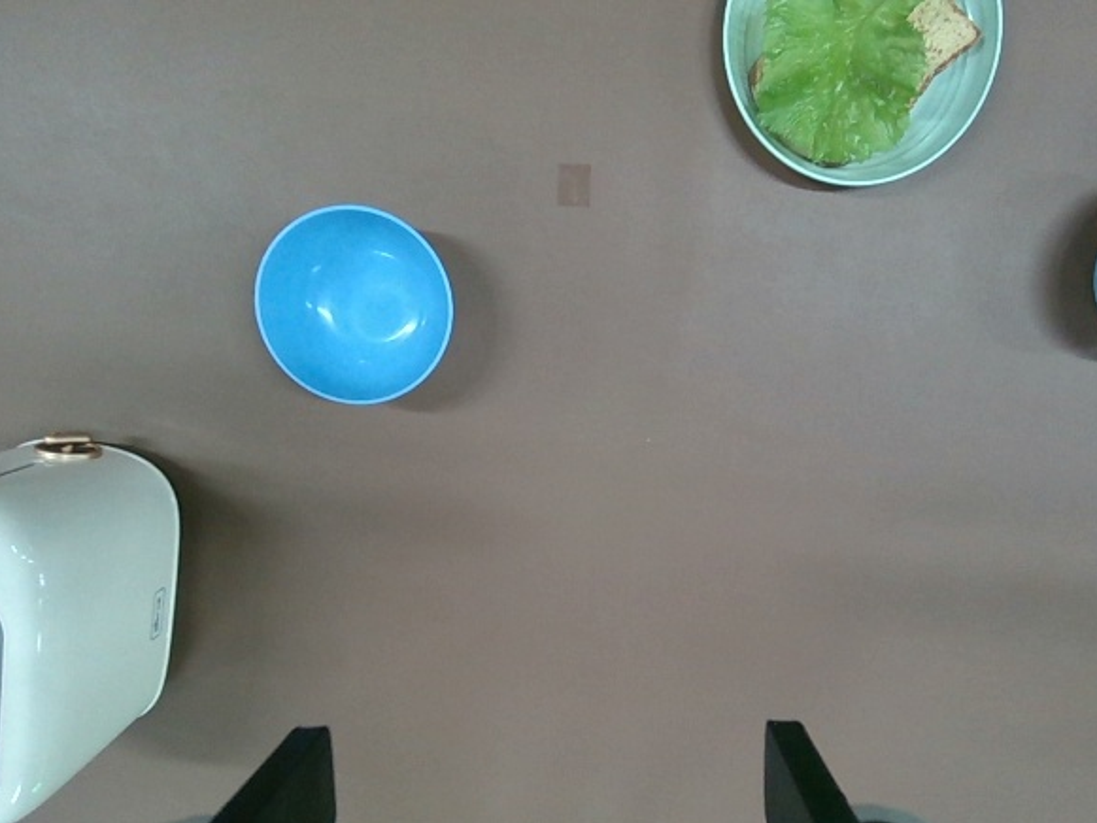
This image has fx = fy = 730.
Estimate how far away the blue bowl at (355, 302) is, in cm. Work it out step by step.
Actual span ≈ 13.4 cm
Edges: (354, 206), (354, 403)
Apparent span = 403 − 206 = 197 px
Depth = focal length × actual span / apparent span = 730 × 13.4 / 197 = 49.7 cm
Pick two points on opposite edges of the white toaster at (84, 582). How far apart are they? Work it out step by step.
Actual span ≈ 23.7 cm
Edges: (84, 436), (84, 765)
Apparent span = 765 − 436 = 329 px
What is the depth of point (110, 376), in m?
0.56
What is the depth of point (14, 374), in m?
0.56
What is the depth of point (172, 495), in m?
0.57
